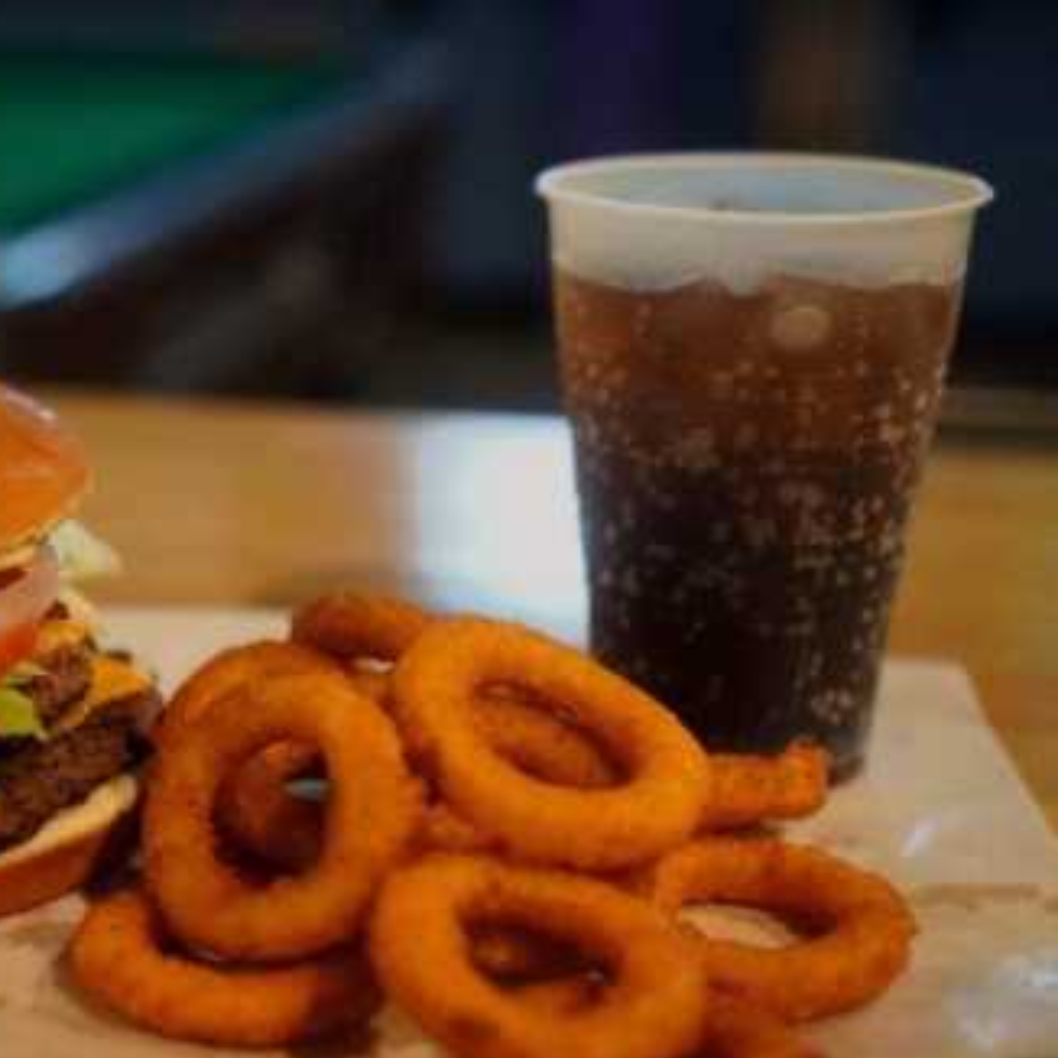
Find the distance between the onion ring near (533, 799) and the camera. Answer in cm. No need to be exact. 51 centimetres
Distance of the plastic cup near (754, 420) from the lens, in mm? 567 millimetres
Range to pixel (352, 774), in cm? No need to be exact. 52 centimetres
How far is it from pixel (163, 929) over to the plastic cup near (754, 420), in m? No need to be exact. 0.15 metres
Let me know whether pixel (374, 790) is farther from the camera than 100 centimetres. Nope
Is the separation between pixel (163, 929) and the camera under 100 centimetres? Yep
